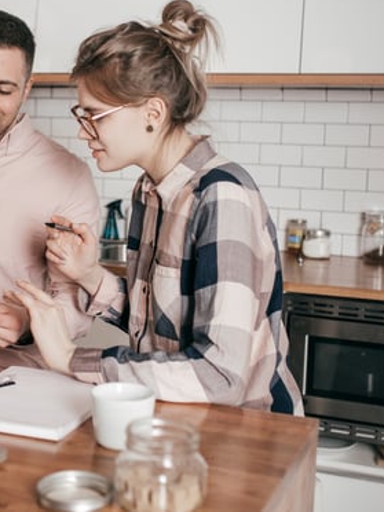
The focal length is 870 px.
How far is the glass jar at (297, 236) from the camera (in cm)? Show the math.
Edge pixels: (295, 218), (295, 253)
Actual size: about 14.5 cm
Size in pixels = 253 - 218 = 35 px
Depth = focal length * actual size / size in pixels = 870 * 14.5 / 35 = 360.4 cm
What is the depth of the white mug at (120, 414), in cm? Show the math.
Edge pixels: (120, 382), (120, 450)
Actual size: about 10.4 cm
Size in pixels = 450 - 382 = 68 px
Depth = focal length * actual size / size in pixels = 870 * 10.4 / 68 = 133.1 cm
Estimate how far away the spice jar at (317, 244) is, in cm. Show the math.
Edge pixels: (316, 228), (316, 259)
Actual size: about 12.5 cm
Size in pixels = 259 - 228 = 31 px
Depth = focal length * actual size / size in pixels = 870 * 12.5 / 31 = 350.8 cm
